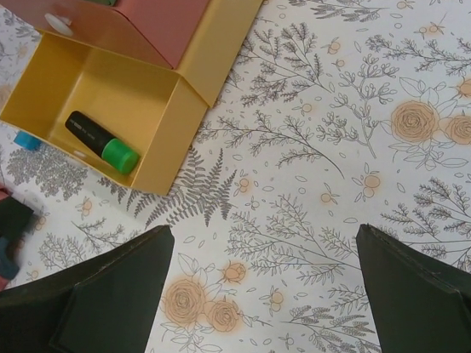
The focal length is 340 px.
What is the Euclidean distance from the gripper fingertips to the boxy yellow drawer near (142, 101)? (in m)
=> 0.282 m
What is the Euclidean distance from the gripper fingertips to the red-orange drawer near (152, 22)? (in m)
=> 0.176 m
What is the Euclidean distance from the gripper fingertips to the blue cap near (29, 144)? (in m)
=> 0.367 m
